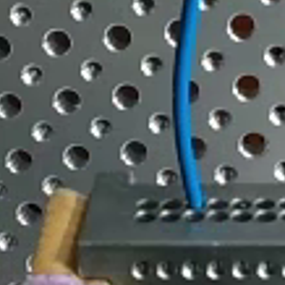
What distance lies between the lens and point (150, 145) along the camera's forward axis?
0.839 ft

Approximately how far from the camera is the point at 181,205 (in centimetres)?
11.9

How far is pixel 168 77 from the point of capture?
246 millimetres

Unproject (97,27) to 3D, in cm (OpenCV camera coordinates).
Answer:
(-1.4, -3.6, 24.5)

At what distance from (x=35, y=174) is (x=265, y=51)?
0.087m

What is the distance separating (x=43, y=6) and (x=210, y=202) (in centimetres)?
14.2

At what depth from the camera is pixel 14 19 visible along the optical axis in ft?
0.820

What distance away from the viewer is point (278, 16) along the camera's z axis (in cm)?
23.4

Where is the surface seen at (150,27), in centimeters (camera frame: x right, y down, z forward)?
(0.2, -3.5, 24.2)

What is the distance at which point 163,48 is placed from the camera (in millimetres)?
243

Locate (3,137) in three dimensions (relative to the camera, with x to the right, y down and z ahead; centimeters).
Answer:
(-4.5, -0.2, 26.3)

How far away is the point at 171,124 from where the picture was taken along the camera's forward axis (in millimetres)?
253

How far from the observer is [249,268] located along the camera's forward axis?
0.111 metres

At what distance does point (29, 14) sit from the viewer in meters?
0.254
